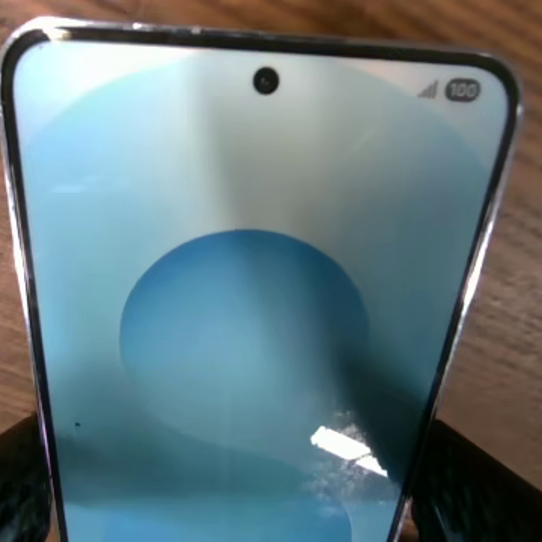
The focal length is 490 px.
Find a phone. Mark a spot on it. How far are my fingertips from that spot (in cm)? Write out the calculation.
Where the fingertips would meet: pixel (230, 445), depth ≈ 9.5 cm
Phone: pixel (256, 175), depth ≈ 6.7 cm
Ahead = object depth - fingertip depth = 6.7 - 9.5 = -2.8 cm
Right of the fingertips ≈ 0.4 cm
Down from the fingertips ≈ -4.7 cm
Total distance = √(ahead² + right² + down²) = √((-2.8)² + 0.4² + (-4.7)²) = 5.5 cm
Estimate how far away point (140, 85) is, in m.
0.062
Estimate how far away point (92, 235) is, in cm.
7.0
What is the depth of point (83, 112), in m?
0.063
